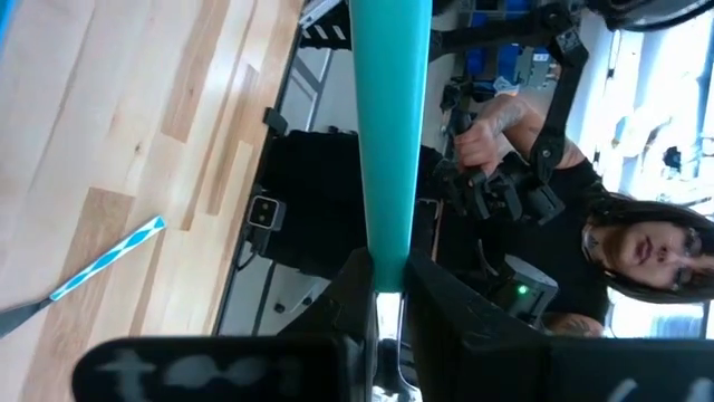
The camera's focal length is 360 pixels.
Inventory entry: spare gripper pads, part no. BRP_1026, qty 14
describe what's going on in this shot A black gripper holds a utensil by its teal handle beside a wooden tabletop with another utensil on it, while a person in black works a handheld device in a sideways view.
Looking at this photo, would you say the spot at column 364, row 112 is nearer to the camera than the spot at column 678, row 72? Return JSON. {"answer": true}
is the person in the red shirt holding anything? the shirt is black; they're holding a black device
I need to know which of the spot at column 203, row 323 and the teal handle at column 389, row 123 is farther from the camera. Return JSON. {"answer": "spot at column 203, row 323"}
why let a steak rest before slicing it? Resting helps the meat hold on to its juices when you cut it.
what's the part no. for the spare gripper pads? BRP_1026
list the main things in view gripper, teal-handled utensil, patterned-handle utensil, wooden tabletop, person, black robotic gear
